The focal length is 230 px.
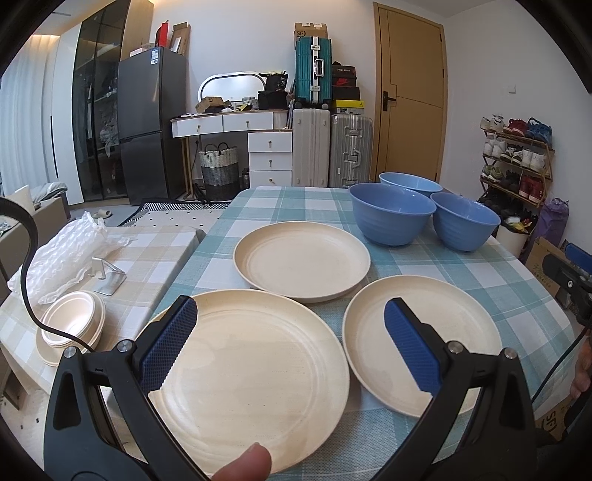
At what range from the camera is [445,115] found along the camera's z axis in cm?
223.9

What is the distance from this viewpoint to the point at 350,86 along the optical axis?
190.7 centimetres

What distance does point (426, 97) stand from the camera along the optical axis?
84.52 inches

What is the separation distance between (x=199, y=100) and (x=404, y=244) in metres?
2.56

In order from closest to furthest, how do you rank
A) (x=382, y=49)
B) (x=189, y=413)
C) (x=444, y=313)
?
(x=189, y=413)
(x=444, y=313)
(x=382, y=49)

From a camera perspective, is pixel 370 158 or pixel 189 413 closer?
pixel 189 413

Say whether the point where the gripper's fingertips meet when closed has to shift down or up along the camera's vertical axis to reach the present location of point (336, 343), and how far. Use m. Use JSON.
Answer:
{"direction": "down", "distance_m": 0.082}

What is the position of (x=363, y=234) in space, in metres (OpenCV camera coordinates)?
(0.170, 0.008, 0.507)

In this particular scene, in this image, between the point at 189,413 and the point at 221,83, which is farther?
the point at 221,83

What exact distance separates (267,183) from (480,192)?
2.44 m

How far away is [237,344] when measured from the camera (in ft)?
0.78

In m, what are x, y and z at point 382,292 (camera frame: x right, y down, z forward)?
(0.135, 0.089, 0.307)

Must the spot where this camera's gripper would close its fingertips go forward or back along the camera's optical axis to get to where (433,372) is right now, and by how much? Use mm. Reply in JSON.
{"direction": "back", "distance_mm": 72}

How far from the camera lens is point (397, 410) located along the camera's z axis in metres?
0.15

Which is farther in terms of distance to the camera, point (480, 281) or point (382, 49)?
point (382, 49)

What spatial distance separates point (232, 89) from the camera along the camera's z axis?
205.2cm

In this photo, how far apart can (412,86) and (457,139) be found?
2.985 ft

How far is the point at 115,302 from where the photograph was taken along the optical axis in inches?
15.80

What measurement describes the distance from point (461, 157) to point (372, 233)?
2842 mm

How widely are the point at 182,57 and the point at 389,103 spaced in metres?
2.47

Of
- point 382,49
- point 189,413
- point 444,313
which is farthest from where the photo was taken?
point 382,49

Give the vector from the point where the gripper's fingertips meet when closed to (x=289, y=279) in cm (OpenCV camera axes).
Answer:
(0.0, 4.3, 23.4)

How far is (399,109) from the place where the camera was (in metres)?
2.25

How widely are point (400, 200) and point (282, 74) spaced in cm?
201.6

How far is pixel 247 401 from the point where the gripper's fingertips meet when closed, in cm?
14.5

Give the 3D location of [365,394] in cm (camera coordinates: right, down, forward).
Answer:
(8.0, 17.2, 18.5)

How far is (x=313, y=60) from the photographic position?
1.71 m
